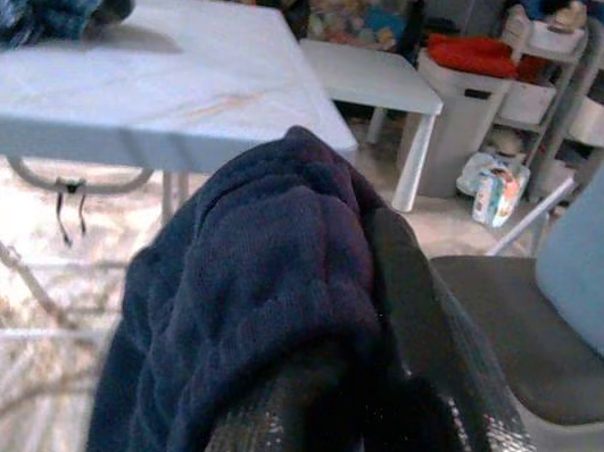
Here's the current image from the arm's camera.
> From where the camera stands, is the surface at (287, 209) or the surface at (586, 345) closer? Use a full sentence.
Of the surface at (287, 209) and the surface at (586, 345), the one in front from the camera's view is the surface at (287, 209).
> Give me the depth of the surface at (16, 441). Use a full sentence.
From the look of it, the surface at (16, 441) is 0.882 metres from the camera.
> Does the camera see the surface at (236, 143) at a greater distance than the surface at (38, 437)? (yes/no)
no
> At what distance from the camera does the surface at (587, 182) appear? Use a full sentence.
The surface at (587, 182) is at a depth of 0.856 metres.
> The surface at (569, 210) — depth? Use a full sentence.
From the look of it, the surface at (569, 210) is 0.824 metres from the camera.
